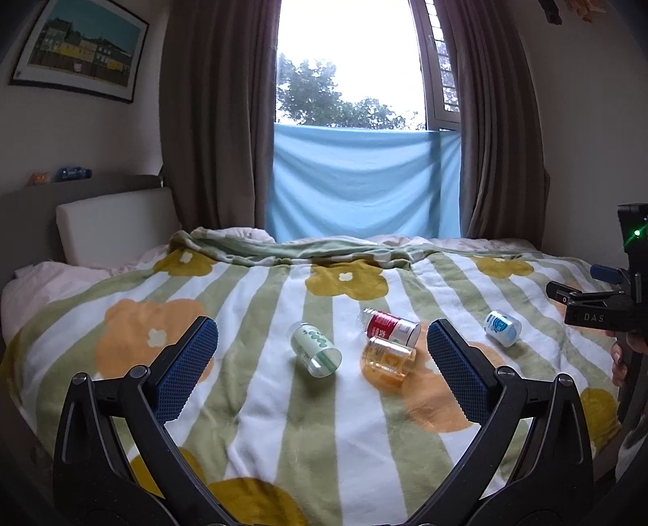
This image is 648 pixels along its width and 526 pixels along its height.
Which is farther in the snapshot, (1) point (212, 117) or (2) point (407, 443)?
(1) point (212, 117)

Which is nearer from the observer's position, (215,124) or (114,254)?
(114,254)

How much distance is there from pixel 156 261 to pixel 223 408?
0.61 meters

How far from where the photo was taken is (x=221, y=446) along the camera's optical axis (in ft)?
0.75

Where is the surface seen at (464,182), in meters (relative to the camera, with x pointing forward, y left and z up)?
(1.137, -0.740, 0.347)

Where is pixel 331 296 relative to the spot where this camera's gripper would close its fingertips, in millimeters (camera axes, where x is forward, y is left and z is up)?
(523, -20, -92)

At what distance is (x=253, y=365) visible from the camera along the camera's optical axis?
1.323 feet

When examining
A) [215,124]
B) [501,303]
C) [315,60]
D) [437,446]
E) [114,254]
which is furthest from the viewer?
[315,60]

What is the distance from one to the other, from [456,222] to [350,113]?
0.84 m

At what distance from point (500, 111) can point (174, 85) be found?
1703 millimetres

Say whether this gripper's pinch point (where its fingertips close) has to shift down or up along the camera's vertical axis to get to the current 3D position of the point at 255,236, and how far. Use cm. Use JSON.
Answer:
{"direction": "up", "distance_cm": 8.1}

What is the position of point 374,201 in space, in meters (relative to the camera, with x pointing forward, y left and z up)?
(1.282, -0.267, 0.244)

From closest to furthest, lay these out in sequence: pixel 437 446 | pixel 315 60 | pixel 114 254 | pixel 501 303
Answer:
1. pixel 437 446
2. pixel 501 303
3. pixel 114 254
4. pixel 315 60

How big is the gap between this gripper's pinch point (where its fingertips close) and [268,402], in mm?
287

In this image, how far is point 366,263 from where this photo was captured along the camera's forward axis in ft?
2.65

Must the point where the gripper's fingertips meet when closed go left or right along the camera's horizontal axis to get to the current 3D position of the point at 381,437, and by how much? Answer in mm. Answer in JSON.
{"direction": "right", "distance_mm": 77}

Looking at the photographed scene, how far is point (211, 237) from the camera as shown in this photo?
83.0 cm

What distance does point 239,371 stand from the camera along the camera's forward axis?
38.2 centimetres

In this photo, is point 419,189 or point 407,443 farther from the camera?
point 419,189

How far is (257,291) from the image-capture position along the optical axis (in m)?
0.65

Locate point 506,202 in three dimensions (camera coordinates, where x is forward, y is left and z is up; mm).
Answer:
(1079, -993, 246)

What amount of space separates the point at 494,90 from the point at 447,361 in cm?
148.7

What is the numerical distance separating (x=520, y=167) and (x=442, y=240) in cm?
68.6

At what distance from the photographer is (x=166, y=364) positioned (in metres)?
0.07

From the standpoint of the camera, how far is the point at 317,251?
86.8 cm

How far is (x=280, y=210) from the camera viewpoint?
1.30 m

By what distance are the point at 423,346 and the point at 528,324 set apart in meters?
0.30
